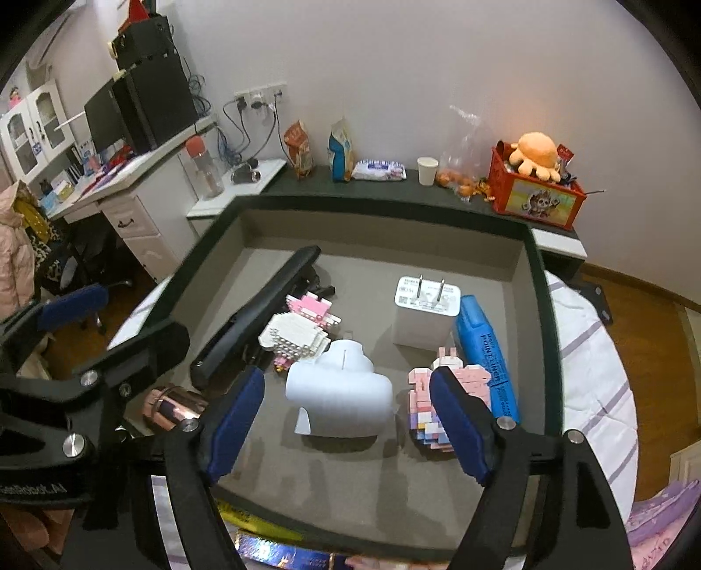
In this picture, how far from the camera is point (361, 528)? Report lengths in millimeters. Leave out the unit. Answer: 122
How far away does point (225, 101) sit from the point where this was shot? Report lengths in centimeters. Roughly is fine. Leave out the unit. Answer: 84
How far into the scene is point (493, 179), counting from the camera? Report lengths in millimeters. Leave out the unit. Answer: 784
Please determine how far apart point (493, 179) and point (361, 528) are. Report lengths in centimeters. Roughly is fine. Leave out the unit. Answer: 101
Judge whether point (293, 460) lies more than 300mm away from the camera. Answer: no
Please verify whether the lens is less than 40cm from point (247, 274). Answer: yes
